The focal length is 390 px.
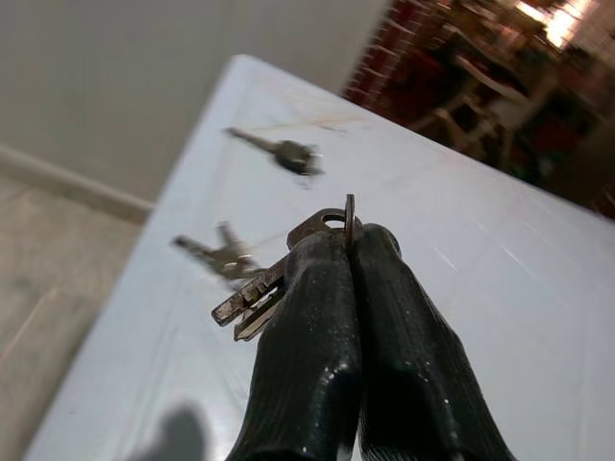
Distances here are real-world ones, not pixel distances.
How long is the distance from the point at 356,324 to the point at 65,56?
1044 mm

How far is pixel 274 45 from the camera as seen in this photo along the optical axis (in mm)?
855

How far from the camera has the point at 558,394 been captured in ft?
0.925

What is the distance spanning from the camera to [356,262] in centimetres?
8.1

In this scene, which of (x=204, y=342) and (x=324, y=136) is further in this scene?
(x=324, y=136)

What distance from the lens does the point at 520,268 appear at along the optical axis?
406mm

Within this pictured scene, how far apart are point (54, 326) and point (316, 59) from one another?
81.8cm

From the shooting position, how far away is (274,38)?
84.9 cm

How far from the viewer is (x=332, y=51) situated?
855 mm

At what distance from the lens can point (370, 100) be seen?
34.69 inches

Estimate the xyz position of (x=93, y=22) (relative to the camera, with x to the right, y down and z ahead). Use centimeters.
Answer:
(-45.5, -43.9, 83.6)

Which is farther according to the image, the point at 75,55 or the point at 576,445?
the point at 75,55

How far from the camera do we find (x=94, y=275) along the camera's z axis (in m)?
0.949

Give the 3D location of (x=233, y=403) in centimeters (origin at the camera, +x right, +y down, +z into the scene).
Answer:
(-3.2, 7.8, 17.1)

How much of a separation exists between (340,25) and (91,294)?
828 millimetres

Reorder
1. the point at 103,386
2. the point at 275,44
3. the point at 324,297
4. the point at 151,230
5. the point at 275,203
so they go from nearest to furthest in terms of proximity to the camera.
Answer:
the point at 324,297
the point at 103,386
the point at 151,230
the point at 275,203
the point at 275,44

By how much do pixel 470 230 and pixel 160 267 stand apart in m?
0.327

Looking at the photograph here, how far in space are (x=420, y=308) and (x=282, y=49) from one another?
2.922ft

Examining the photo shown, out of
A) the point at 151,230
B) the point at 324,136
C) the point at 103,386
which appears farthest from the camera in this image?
the point at 324,136

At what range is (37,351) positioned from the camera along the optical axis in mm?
808

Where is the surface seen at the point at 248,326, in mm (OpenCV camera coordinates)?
(-14, 25, 98)

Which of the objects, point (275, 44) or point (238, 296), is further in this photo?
point (275, 44)

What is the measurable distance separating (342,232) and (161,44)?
35.89 inches
